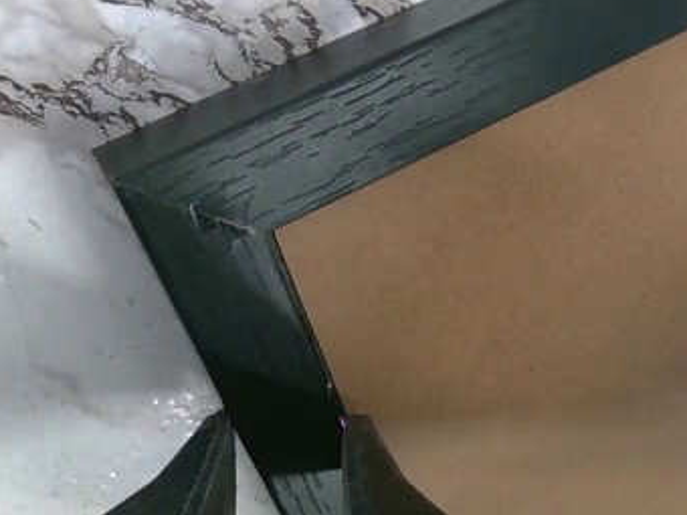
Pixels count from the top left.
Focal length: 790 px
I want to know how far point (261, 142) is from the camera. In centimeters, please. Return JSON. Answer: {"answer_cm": 12.9}
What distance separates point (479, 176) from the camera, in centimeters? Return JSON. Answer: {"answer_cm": 15.1}
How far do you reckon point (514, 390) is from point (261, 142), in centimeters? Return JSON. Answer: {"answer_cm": 8.0}
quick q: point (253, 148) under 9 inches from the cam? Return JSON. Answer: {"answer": true}
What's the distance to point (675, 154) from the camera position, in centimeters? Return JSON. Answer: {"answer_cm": 16.6}
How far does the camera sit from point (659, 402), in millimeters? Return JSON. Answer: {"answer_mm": 188}
